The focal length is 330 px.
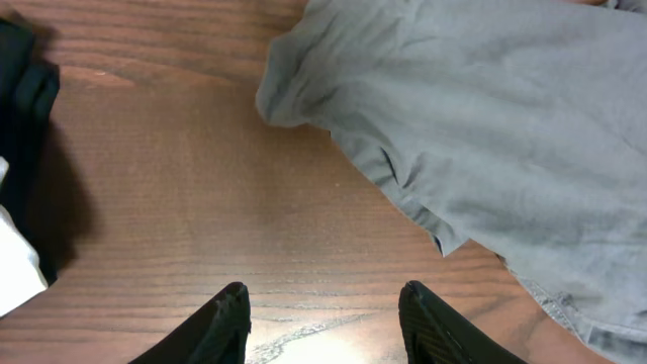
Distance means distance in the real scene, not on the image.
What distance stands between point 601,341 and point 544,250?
0.09 meters

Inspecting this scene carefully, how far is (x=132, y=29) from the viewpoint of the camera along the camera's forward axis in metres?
0.25

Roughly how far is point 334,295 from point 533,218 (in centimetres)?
17.6

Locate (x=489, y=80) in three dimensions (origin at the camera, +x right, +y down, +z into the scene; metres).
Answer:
(0.138, -0.087, 0.276)

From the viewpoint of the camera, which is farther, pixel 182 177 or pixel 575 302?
pixel 575 302

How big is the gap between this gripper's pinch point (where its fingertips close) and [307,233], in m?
0.15

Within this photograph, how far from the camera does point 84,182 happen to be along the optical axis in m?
0.23

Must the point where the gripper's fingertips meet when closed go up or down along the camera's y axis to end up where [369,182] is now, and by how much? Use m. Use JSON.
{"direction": "up", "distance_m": 0.034}

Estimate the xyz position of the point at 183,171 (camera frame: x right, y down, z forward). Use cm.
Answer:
(-10.4, -0.8, 23.9)

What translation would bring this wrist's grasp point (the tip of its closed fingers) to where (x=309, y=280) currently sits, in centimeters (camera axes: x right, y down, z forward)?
(-1.1, 3.8, 14.7)

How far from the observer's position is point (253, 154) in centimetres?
24.7

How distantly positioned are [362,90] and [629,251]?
26.4cm

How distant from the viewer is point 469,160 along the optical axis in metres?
0.27

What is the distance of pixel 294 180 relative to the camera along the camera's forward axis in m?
0.25

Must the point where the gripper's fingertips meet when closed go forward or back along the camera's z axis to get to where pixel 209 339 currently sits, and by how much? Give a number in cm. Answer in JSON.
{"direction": "back", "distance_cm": 3.1}

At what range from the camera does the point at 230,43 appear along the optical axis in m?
0.25

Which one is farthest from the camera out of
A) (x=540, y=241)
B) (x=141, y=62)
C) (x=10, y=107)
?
(x=540, y=241)

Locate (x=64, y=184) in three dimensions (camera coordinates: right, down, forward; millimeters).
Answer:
(-183, 1, 227)

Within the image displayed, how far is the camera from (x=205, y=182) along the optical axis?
0.24m

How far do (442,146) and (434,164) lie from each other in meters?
0.02

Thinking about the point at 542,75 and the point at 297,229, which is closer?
the point at 297,229

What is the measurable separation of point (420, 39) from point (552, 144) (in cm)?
14.4

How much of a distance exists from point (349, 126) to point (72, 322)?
23.7 cm

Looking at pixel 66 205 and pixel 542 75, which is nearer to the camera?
pixel 66 205

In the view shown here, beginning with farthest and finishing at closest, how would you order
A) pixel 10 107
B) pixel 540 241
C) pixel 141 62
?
pixel 540 241, pixel 141 62, pixel 10 107

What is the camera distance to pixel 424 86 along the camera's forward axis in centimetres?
26.6

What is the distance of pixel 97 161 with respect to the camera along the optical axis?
0.23 m
